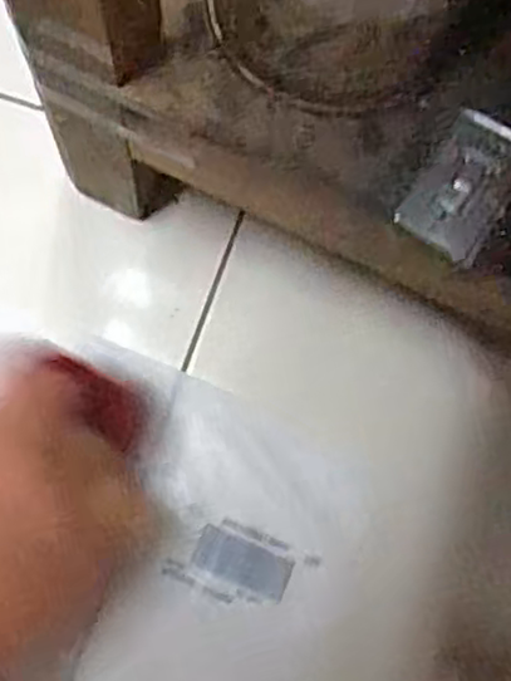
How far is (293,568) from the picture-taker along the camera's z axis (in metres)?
0.426

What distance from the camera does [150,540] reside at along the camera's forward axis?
16.57 inches

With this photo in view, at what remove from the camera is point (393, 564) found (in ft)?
1.417

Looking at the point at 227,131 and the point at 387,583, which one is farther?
the point at 387,583

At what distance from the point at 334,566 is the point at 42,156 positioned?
26.6 cm

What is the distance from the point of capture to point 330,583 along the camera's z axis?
1.400 ft

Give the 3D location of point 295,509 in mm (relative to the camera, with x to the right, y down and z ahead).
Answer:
(20, 84, 433)

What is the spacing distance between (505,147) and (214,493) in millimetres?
212

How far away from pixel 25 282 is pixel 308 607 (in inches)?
8.92

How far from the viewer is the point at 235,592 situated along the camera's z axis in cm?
42.1

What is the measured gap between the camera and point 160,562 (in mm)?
419

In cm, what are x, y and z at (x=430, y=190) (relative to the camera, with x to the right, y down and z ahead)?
(6.5, -5.7, 32.7)

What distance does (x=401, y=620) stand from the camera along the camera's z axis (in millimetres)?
425

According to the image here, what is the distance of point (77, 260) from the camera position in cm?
46.4

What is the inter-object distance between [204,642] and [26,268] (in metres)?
0.217

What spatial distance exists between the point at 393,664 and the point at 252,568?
7.9 cm

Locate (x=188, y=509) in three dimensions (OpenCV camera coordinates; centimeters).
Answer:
(-3.3, 8.4, 42.6)

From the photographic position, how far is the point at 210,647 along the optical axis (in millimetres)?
413

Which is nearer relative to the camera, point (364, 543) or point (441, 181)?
point (441, 181)

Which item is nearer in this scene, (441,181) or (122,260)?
(441,181)

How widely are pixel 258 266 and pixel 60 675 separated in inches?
8.85
